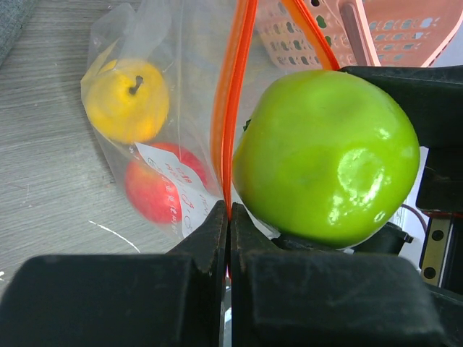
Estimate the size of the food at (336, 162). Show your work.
Physical size: about 7.2 cm
Endpoints: (251, 120), (405, 197)
Size in pixels = sqrt((405 - 251)^2 + (197 - 120)^2) = 172 px
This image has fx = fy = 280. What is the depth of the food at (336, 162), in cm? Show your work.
Depth = focal length * physical size / size in pixels = 280 * 7.2 / 172 = 11.7 cm
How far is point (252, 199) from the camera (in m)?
0.126
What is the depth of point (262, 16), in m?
0.328
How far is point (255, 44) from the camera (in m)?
0.378
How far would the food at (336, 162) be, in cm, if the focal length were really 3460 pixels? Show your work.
Depth = focal length * physical size / size in pixels = 3460 * 7.2 / 172 = 144.8 cm
